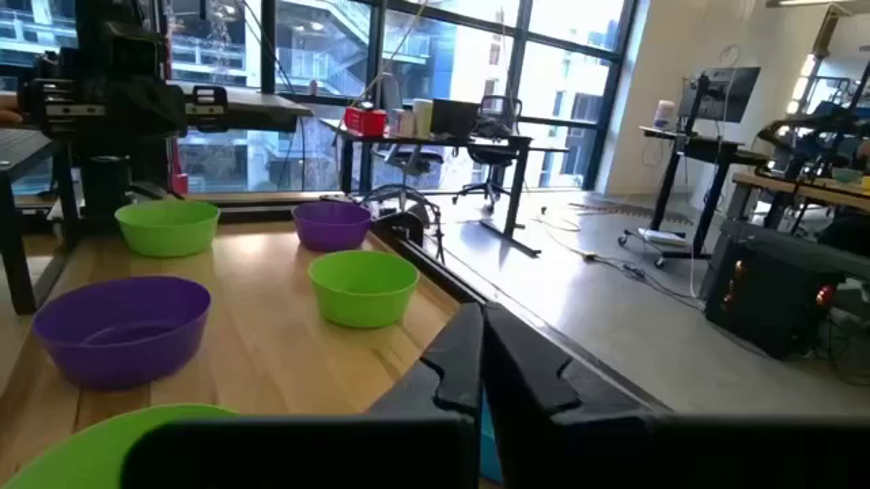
Query: Say left or right: where is the gripper relative to the purple mini bowl seen at (118, 328) in the picture?
Result: right
Query: what side of the green mini bowl seen at (79, 463) is the gripper on, horizontally speaking, in this image?
Result: right
Query: Imagine the robot picked up the purple mini bowl seen at (118, 328) and placed it at the green mini bowl seen at (79, 463). Would it have moved the object closer to the camera or farther from the camera?
Result: closer
Query: To be placed on the green mini bowl seen at (79, 463), does the purple mini bowl seen at (118, 328) have to go down or up in the frame?
Result: down
